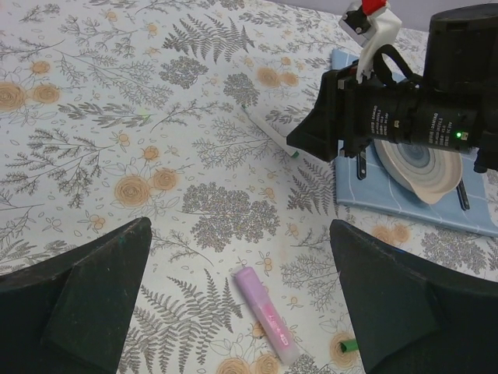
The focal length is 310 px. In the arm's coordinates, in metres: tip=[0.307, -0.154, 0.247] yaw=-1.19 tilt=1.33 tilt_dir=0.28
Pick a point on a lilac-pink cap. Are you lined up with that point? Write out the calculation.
Lilac-pink cap: pixel (247, 280)
Spot straight below the gripper: (170, 283)
Gap right in the image ≈ 0.084 m
Gap up in the image ≈ 0.005 m
Image right, in the arm's axes = (cos(yaw), sin(yaw)) = (cos(-1.19), sin(-1.19)) = (0.372, -0.928)
Image up, in the arm's axes = (-sin(yaw), cos(yaw)) = (0.928, 0.372)
Move = gap right · image right + gap up · image up = 0.084 · (0.372, -0.928) + 0.005 · (0.928, 0.372) = (0.036, -0.076) m
New position = tip + move = (0.307, -0.154) + (0.036, -0.076) = (0.343, -0.230) m
Distance to move = √(0.036² + (-0.076)²) = 0.084 m
Lined up (within 0.02 m)? 0.084 ≥ 0.02, so no
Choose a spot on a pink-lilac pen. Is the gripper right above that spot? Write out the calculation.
Pink-lilac pen: pixel (257, 296)
Spot straight below the gripper: (170, 283)
Gap right in the image ≈ 0.095 m
Gap up in the image ≈ -0.012 m
Image right, in the arm's axes = (cos(yaw), sin(yaw)) = (cos(-1.19), sin(-1.19)) = (0.372, -0.928)
Image up, in the arm's axes = (-sin(yaw), cos(yaw)) = (0.928, 0.372)
Move = gap right · image right + gap up · image up = 0.095 · (0.372, -0.928) + (-0.012) · (0.928, 0.372) = (0.024, -0.093) m
New position = tip + move = (0.307, -0.154) + (0.024, -0.093) = (0.331, -0.247) m
Distance to move = √(0.024² + (-0.093)²) = 0.096 m
Lined up (within 0.02 m)? 0.096 ≥ 0.02, so no
